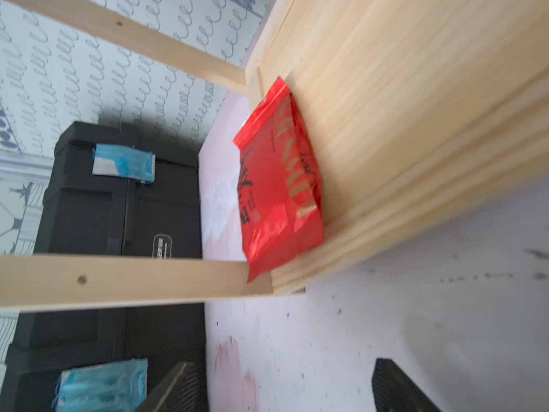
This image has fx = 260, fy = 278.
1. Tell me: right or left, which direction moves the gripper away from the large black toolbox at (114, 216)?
Right.
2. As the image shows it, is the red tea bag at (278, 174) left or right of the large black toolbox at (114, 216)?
Right.
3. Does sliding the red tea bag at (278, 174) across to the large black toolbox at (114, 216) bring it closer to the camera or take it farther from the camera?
Farther.
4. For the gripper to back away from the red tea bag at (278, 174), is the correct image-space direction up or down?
Down.
